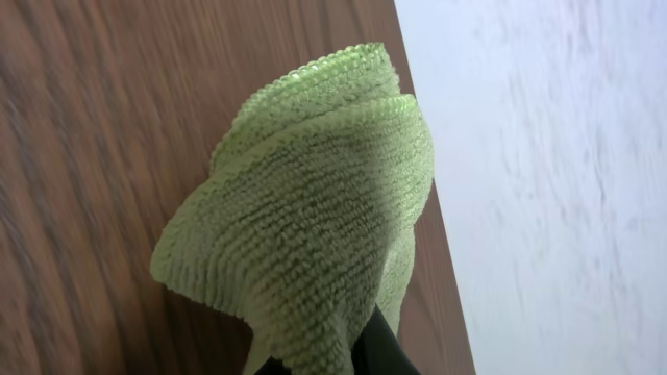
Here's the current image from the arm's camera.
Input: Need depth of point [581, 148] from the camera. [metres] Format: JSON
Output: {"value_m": 0.317}
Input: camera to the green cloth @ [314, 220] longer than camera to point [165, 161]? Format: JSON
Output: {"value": false}
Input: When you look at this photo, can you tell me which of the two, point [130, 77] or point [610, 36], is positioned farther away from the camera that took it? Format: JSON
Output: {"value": "point [610, 36]"}
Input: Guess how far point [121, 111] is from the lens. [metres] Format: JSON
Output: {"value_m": 0.144}
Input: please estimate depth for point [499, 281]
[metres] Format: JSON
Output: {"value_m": 0.385}
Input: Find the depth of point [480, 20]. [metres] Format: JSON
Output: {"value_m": 0.322}
